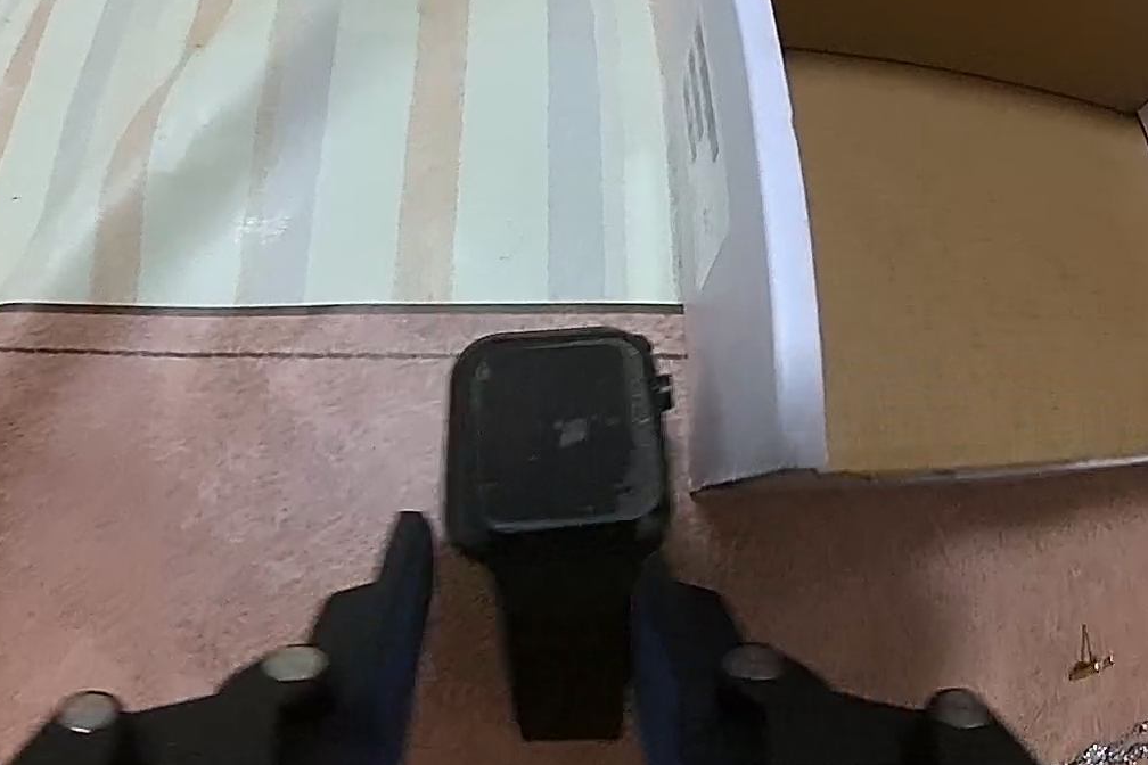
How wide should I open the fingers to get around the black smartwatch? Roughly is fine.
Roughly 3 centimetres.
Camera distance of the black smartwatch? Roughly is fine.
Somewhere near 10 centimetres.
